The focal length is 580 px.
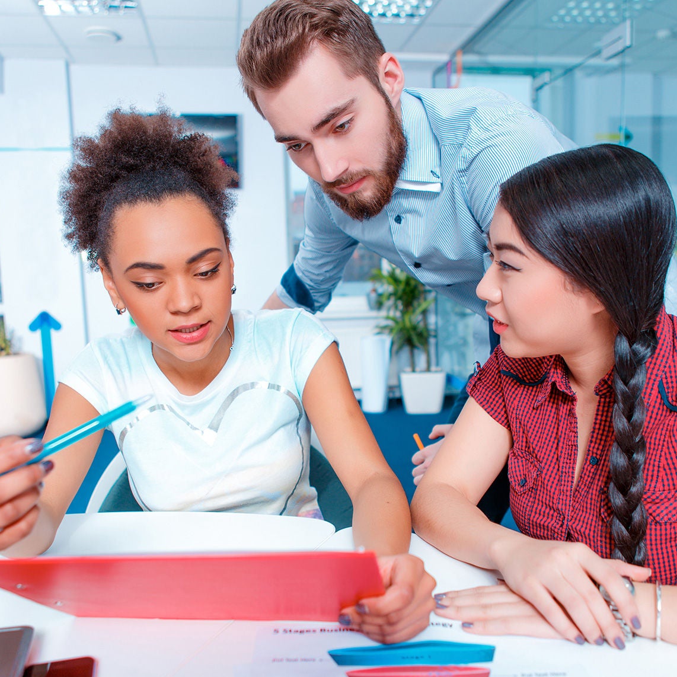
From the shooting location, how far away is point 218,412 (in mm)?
1270

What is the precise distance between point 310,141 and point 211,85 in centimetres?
449

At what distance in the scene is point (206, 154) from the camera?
1294 mm

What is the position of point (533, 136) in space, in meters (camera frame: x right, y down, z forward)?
(0.44, -0.45, 1.29)

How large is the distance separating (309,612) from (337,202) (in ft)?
3.74

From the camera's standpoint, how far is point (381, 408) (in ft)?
17.3

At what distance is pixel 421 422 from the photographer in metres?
4.85

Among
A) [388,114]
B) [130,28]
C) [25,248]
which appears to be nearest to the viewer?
[388,114]

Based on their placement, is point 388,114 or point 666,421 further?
point 388,114

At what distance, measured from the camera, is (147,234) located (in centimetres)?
112

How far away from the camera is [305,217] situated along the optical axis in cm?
212

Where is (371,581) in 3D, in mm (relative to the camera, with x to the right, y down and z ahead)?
(36, 259, 616)

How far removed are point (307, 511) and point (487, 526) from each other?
22.6 inches

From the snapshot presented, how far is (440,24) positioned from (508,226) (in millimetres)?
4401

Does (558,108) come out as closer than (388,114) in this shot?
No

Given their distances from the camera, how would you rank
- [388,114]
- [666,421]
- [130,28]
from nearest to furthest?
[666,421]
[388,114]
[130,28]

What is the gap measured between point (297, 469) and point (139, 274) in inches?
21.8

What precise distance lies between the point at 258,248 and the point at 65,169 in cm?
418

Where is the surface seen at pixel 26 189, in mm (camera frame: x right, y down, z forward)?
(-2820, -1344, 5171)

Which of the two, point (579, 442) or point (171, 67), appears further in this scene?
point (171, 67)

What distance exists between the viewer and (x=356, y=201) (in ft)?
5.08

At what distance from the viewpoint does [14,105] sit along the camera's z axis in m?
5.09

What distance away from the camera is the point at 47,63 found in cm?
504
